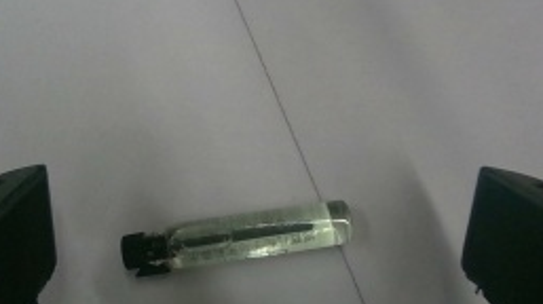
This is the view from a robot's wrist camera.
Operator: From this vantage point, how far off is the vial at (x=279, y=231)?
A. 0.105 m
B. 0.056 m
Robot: A
